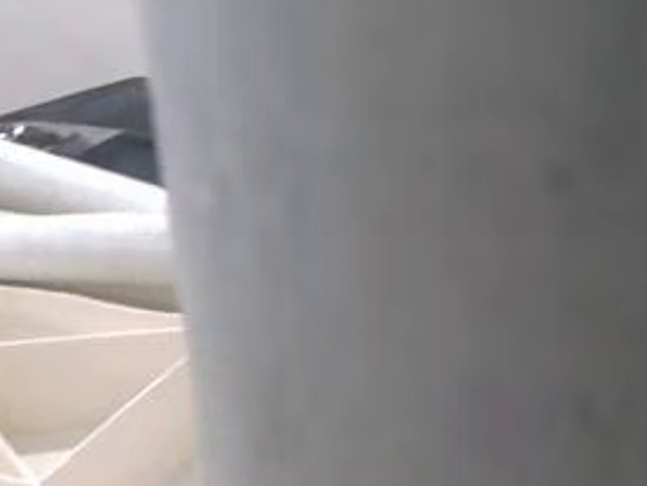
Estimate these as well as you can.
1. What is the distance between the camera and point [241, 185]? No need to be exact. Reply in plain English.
About 5 centimeters from the camera.
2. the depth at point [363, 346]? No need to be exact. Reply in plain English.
The depth is 5 centimeters.
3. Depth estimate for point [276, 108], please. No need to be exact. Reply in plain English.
5 centimeters or so.
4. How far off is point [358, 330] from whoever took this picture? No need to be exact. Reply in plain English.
Approximately 5 centimeters.
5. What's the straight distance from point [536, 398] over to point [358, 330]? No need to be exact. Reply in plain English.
Best guess: 1 centimeter.
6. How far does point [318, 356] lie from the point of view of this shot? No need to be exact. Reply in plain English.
5 centimeters.
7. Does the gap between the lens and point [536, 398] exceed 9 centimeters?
no
